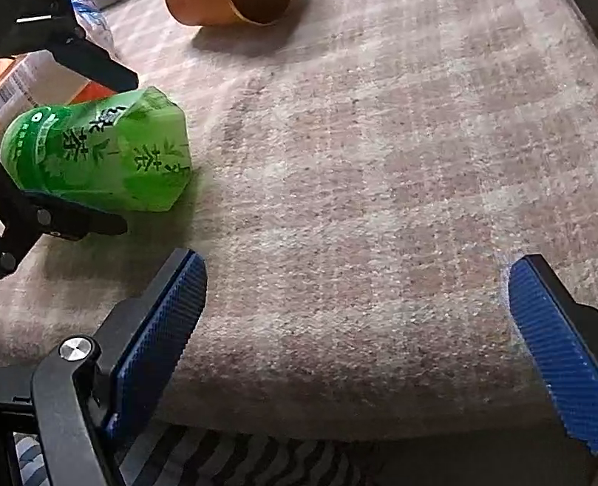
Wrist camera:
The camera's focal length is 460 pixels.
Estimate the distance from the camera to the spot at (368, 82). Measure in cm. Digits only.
23.1
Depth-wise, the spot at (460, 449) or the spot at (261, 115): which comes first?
spot at (261, 115)
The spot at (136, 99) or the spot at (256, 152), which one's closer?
spot at (136, 99)
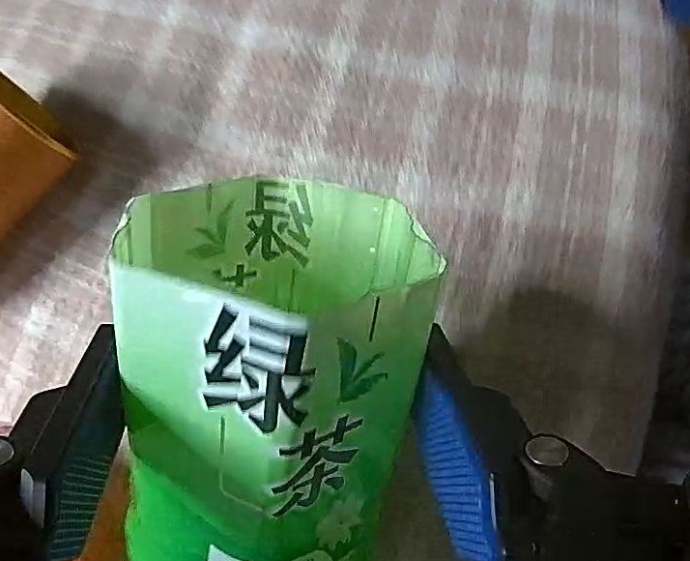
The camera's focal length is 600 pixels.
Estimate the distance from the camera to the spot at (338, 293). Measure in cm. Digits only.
13.6
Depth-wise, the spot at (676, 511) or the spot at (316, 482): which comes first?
spot at (676, 511)
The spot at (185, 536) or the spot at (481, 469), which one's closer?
spot at (481, 469)
